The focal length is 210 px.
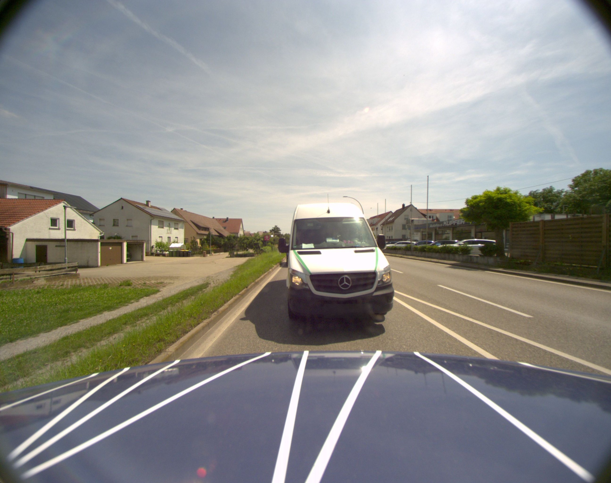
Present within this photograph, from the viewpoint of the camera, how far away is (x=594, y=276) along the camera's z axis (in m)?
7.18

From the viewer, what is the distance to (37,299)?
7.41 m

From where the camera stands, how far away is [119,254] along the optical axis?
21.8m

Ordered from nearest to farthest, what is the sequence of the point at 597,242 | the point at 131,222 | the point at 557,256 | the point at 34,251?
1. the point at 597,242
2. the point at 557,256
3. the point at 34,251
4. the point at 131,222

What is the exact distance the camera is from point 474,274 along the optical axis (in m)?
9.74

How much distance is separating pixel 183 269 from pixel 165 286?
25.4ft

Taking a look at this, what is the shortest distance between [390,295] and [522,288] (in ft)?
21.7

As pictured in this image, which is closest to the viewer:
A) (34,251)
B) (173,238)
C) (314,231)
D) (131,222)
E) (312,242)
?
(314,231)

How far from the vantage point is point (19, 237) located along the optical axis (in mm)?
18485

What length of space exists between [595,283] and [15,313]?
1768cm

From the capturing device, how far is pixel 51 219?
20.8 meters

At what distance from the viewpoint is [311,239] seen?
5684 millimetres

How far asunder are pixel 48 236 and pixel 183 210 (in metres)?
34.3

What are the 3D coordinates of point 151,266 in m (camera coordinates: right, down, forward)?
(-15.28, 2.19, 21.12)

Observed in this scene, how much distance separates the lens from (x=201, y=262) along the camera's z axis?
2569 cm

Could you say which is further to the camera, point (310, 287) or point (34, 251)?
point (34, 251)

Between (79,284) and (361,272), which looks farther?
(79,284)

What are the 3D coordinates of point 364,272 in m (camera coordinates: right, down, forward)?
(0.96, 0.48, 3.61)

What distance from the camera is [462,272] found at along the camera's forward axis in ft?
34.7

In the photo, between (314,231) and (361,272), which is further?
(314,231)

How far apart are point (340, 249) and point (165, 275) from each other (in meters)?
13.9

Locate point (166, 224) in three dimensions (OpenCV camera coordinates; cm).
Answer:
(-2553, -352, 3903)

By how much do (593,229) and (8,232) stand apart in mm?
36287
